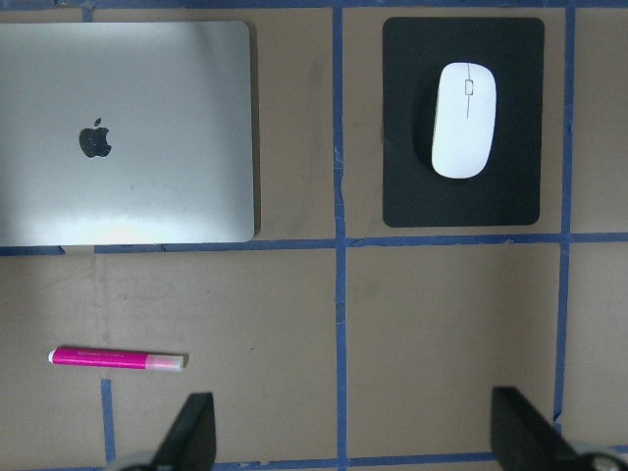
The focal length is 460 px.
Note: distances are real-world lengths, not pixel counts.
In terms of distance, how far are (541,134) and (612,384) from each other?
11.31 inches

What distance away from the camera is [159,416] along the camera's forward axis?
1.589 feet

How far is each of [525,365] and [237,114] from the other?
1.325 ft

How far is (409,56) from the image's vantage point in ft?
1.499

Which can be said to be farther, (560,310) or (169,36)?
(560,310)

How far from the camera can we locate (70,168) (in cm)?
44.8

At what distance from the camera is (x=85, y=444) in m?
0.484

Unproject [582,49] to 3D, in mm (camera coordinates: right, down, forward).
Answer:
(272, -190, 464)

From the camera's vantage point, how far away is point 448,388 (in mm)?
495

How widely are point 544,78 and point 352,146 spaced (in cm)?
20.8

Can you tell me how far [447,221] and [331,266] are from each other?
130mm

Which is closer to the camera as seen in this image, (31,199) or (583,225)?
(31,199)

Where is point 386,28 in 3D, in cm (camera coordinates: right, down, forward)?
(7.0, -20.5, 45.3)

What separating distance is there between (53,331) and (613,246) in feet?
1.957

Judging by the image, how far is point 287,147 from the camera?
0.462 metres

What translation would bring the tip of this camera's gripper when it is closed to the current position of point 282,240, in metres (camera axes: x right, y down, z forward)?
(-0.047, -0.052, 0.311)

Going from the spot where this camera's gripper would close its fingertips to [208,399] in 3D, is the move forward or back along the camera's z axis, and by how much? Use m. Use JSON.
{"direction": "back", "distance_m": 0.019}

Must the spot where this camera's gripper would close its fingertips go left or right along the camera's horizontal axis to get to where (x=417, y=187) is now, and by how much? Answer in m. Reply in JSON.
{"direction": "right", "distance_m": 0.093}

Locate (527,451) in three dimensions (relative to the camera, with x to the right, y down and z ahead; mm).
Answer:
(56, 57, 121)

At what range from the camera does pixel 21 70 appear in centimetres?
43.8

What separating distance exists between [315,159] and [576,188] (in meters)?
0.276

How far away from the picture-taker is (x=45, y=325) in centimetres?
47.0

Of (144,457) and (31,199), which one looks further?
(144,457)

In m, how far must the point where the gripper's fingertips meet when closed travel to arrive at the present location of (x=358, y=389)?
0.349

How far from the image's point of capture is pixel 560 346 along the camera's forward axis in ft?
1.626
